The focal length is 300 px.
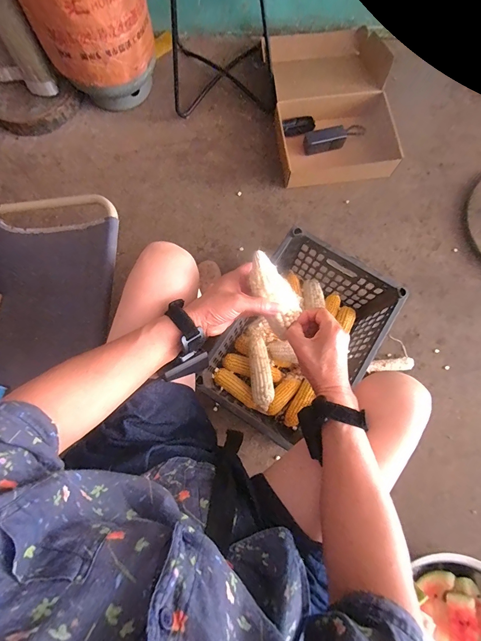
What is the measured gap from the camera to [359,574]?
0.975 ft

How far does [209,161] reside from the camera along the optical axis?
104.6 centimetres

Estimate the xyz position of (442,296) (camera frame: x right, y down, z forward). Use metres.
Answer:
(0.627, -0.076, 0.945)

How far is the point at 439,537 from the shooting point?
0.771 meters

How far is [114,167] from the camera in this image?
1034mm

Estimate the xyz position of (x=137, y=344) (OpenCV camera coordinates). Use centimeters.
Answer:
(-12.6, 2.9, 37.1)

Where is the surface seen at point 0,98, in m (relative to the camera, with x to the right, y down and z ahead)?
(-0.811, -0.752, 1.028)

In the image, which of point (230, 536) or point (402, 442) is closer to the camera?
point (230, 536)

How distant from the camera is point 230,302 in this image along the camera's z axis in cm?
39.8

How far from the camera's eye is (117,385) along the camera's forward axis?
35.9 cm

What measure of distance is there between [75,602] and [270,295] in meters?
0.343

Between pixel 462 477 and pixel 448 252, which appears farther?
pixel 448 252

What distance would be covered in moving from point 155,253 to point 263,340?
17.31 inches

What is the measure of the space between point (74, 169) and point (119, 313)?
0.891m

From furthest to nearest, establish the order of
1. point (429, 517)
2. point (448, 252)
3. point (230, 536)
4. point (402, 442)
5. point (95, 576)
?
point (448, 252), point (429, 517), point (402, 442), point (230, 536), point (95, 576)

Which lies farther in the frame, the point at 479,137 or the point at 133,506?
the point at 479,137

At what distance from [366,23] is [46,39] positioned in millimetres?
1086

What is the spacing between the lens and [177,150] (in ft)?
3.410

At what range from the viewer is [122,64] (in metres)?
0.916

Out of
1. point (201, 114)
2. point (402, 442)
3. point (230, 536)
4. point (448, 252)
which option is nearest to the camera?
point (230, 536)

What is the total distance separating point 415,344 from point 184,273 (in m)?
0.780

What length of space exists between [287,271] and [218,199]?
1.188 feet

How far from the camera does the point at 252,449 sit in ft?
2.801
